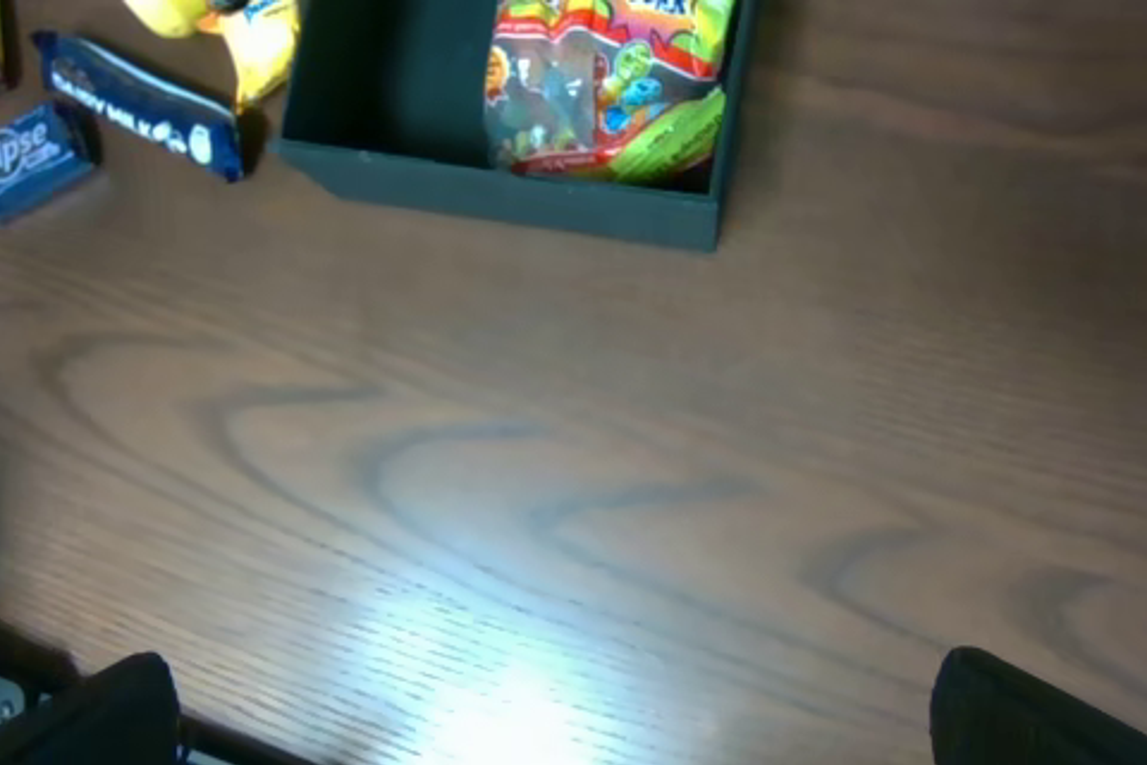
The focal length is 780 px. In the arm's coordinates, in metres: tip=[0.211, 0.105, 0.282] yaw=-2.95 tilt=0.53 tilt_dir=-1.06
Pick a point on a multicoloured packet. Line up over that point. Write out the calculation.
Multicoloured packet: at (605, 96)
Spot straight below the gripper: (653, 538)
Gap right in the image ~ -0.019 m
Gap up in the image ~ 0.205 m
Image right, in the arm's axes = (cos(yaw), sin(yaw)) = (cos(-2.95), sin(-2.95)) = (-0.982, -0.190)
Image up, in the arm's axes = (-sin(yaw), cos(yaw)) = (0.190, -0.982)
Move = gap right * image right + gap up * image up = -0.019 * (-0.982, -0.190) + 0.205 * (0.190, -0.982) = (0.058, -0.198) m
New position = tip + move = (0.211, 0.105) + (0.058, -0.198) = (0.269, -0.093) m
Distance to move = sqrt(0.058**2 + (-0.198)**2) = 0.206 m
Lined up already (within 0.02 m)? 0.206 >= 0.02, so no
